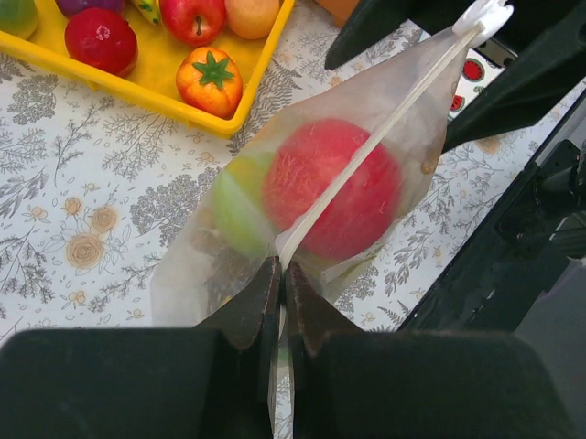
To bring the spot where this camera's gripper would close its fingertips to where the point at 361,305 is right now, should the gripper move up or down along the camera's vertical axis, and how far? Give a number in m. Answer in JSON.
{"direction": "down", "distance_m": 0.085}

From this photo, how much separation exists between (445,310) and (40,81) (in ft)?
1.92

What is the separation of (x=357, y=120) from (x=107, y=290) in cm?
35.9

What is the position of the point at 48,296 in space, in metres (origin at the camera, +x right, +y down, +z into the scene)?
(-0.261, 0.081, 0.391)

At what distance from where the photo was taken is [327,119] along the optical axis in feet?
0.56

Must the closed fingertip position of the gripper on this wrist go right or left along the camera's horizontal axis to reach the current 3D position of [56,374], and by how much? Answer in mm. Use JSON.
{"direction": "left", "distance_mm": 19}

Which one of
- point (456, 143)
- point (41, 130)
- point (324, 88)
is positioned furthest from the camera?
point (324, 88)

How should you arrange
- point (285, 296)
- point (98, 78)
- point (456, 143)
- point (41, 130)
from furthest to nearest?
point (41, 130), point (98, 78), point (456, 143), point (285, 296)

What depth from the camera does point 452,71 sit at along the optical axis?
0.14 meters

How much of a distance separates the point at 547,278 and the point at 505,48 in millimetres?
414

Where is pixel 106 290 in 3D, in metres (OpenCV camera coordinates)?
(-0.202, 0.076, 0.402)

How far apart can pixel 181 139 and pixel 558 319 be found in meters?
0.56

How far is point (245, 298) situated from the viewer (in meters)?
0.10

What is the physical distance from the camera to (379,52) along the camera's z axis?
0.53m

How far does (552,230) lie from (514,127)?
0.41 metres

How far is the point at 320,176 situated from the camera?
0.15m

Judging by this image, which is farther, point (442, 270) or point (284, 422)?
point (442, 270)

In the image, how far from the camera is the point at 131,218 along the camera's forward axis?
422mm

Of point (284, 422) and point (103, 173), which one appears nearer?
point (284, 422)

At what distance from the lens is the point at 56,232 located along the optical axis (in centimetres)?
40.5

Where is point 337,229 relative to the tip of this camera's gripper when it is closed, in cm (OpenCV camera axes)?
(2.4, -1.5, 0.7)

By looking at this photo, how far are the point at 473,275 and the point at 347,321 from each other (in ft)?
1.53

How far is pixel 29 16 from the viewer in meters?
0.42

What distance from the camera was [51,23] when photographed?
44.9 cm

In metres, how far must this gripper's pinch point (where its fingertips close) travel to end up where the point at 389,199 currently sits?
0.06

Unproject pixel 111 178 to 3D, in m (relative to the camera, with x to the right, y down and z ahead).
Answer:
(-0.209, -0.053, 0.427)

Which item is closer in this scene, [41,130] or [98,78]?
[98,78]
